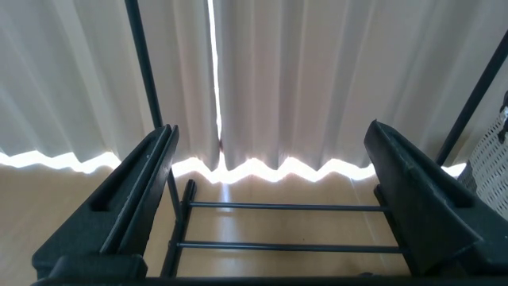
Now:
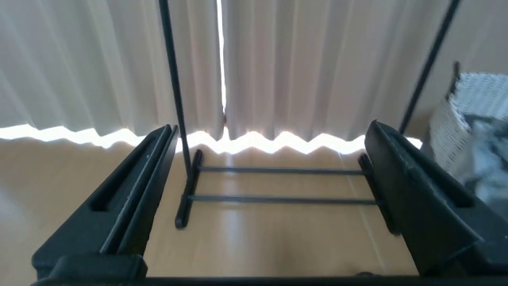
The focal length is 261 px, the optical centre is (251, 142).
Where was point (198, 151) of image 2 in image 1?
[190, 181]
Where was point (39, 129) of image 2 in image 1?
[9, 154]
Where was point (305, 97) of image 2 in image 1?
[314, 120]
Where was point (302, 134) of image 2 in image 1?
[310, 161]
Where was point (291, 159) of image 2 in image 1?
[298, 190]
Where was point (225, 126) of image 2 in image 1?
[221, 153]
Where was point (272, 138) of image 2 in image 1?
[276, 167]
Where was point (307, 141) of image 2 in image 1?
[316, 169]
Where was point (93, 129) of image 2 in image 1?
[72, 153]
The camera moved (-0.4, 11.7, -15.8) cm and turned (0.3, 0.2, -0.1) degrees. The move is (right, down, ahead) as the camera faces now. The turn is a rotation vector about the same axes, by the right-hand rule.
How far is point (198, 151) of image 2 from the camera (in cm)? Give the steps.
Same point in image 1: (190, 181)
Lens distortion: small
Corrected for the turn = (190, 181) rotated by (-0.3, -0.2, 0.1) degrees = (189, 182)
Disparity in y = 182 − 151 = 31 px
Pixels from centre = 182 − 142 = 40 px
Depth = (focal length × move down − pixels from centre × move ahead) / disparity = (261 × 11.7 − 40 × (-15.8)) / 31 = (3053.7 − (-632)) / 31 = 3685.7 / 31 = 118.9 cm
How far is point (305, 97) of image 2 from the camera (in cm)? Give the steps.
Same point in image 1: (314, 120)
Lens distortion: small
Corrected for the turn = (314, 120) rotated by (-0.3, -0.2, 0.1) degrees = (313, 122)
Disparity in y = 122 − 97 = 25 px
Pixels from centre = 122 − 142 = -20 px
Depth = (focal length × move down − pixels from centre × move ahead) / disparity = (261 × 11.7 − (-20) × (-15.8)) / 25 = (3053.7 − 316) / 25 = 2737.7 / 25 = 109.5 cm
